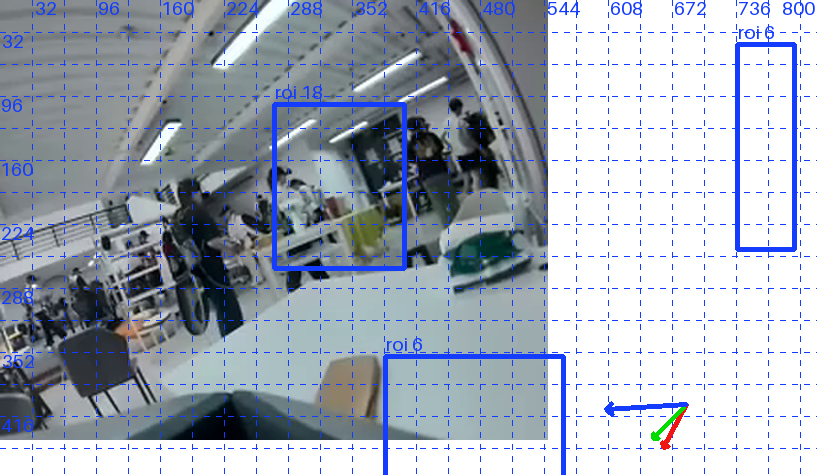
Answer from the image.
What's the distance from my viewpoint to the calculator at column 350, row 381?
approx. 362 mm
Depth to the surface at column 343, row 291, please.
approx. 784 mm
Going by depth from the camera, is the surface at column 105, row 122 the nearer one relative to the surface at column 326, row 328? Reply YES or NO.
NO
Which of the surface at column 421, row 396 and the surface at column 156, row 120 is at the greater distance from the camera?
the surface at column 156, row 120
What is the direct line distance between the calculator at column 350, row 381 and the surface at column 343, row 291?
approx. 431 mm
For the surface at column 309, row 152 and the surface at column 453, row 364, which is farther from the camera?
the surface at column 309, row 152
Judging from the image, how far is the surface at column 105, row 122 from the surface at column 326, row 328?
approx. 3601 mm
